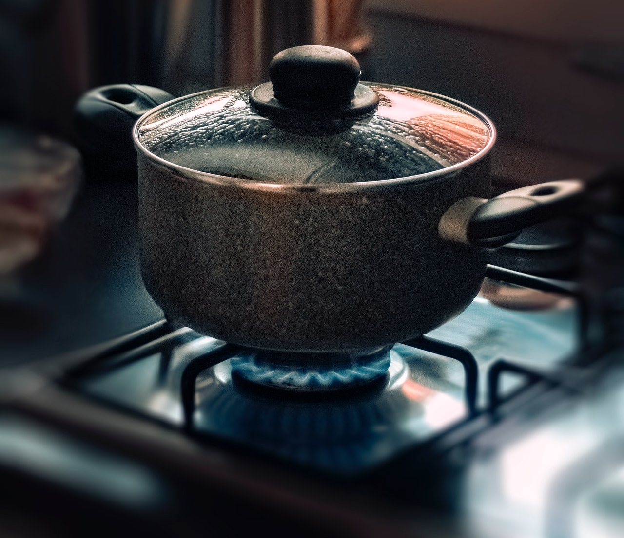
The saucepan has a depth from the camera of 66.8 cm.
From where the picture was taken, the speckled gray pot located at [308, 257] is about 67.9 cm away.
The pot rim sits 66.6 cm from the camera.
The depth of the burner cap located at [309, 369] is 76.6 cm.
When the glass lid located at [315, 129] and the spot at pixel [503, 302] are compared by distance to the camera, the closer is the glass lid located at [315, 129].
